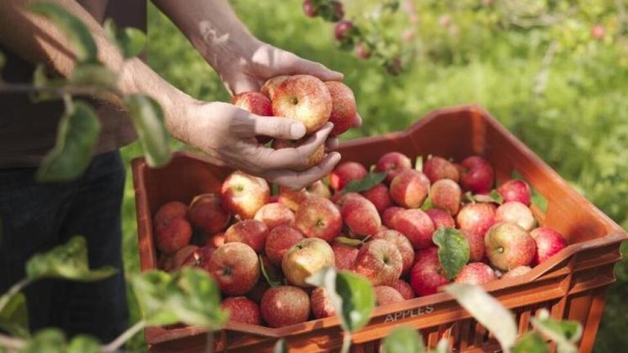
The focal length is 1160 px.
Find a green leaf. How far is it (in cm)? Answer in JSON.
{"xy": [66, 263], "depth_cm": 92.6}
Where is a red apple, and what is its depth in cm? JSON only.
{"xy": [303, 101], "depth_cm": 138.0}
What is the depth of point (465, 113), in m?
1.684
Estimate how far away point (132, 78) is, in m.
1.284
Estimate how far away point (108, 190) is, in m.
1.607
